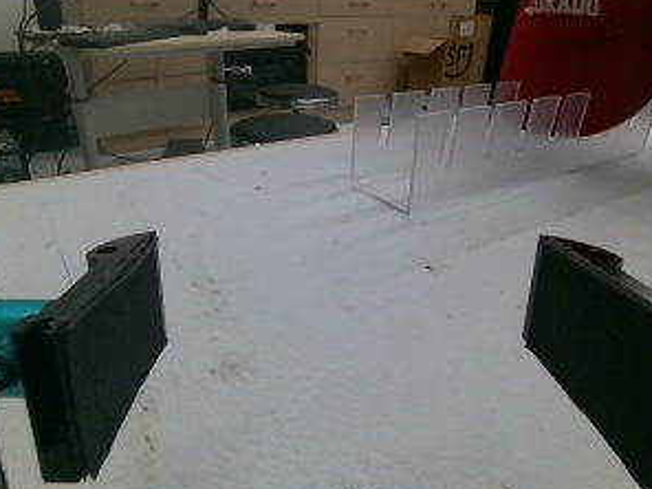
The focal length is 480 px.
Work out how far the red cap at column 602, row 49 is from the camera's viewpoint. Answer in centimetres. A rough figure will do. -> roughly 39 cm
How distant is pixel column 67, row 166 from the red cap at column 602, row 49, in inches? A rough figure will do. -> roughly 93 in
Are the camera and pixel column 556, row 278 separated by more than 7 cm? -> yes
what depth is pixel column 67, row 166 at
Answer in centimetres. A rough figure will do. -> roughly 222 cm
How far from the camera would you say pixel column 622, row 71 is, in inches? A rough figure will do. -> roughly 15 in
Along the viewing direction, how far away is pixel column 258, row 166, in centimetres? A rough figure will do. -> roughly 41 cm
